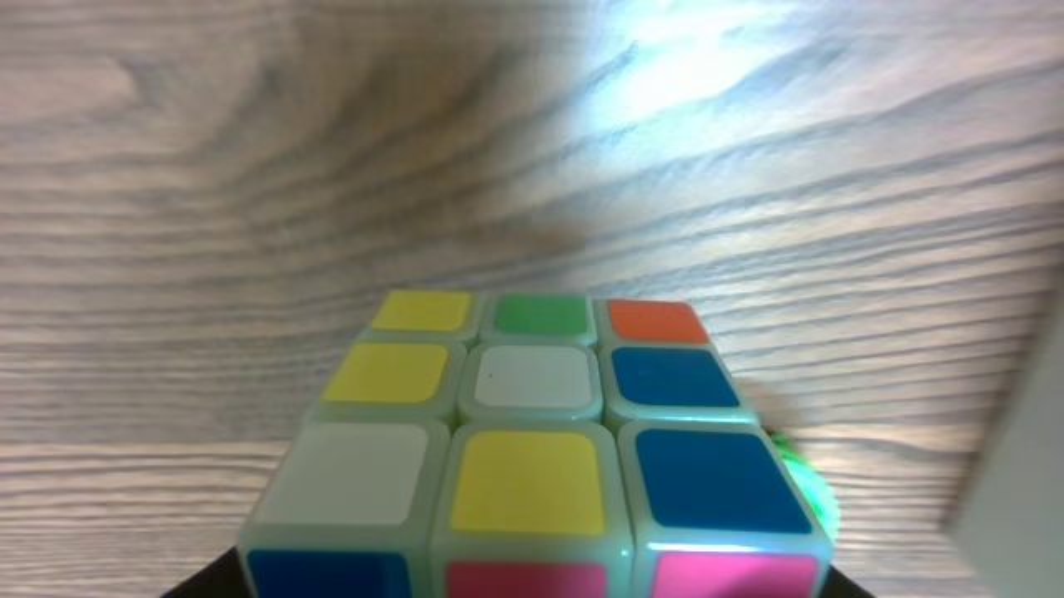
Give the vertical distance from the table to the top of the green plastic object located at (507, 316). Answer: Its top is 71 mm up.
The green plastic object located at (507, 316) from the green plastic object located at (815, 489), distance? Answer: Looks like 125 mm.
